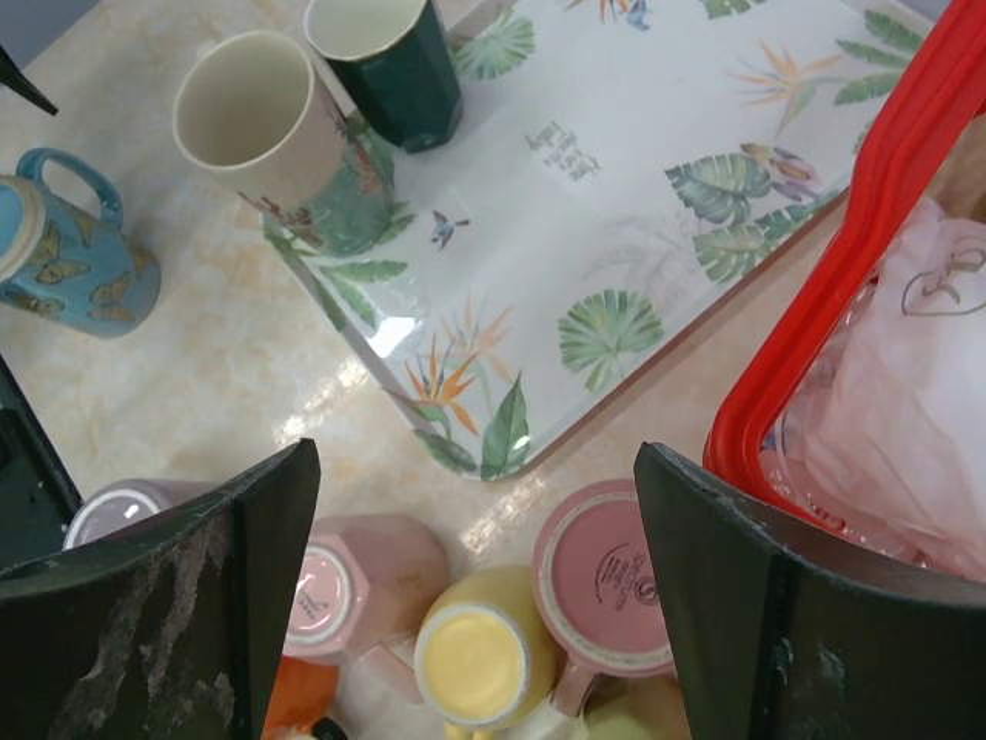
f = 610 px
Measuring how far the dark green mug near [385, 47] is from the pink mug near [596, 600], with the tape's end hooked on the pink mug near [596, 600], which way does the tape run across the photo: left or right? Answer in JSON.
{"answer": "left"}
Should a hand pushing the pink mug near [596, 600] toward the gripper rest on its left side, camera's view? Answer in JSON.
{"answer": "no"}
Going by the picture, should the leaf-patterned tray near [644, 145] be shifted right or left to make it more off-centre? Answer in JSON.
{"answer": "right"}
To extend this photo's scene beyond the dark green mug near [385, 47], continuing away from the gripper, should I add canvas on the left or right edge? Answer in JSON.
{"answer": "left"}
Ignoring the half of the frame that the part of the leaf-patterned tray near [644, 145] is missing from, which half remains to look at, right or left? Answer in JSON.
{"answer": "right"}
